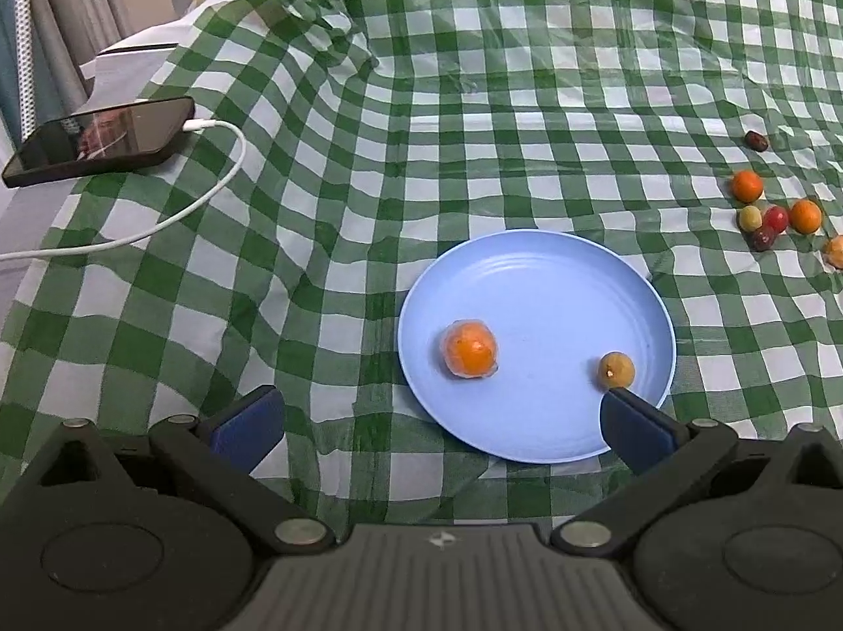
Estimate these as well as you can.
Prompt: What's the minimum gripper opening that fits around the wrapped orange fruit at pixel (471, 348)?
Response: 3.8 cm.

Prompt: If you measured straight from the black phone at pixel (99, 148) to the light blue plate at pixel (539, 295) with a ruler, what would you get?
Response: 34.7 cm.

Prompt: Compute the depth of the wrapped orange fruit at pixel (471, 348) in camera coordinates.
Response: 31.2 cm.

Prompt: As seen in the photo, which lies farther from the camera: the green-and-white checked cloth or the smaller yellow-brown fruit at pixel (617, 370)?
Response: The green-and-white checked cloth.

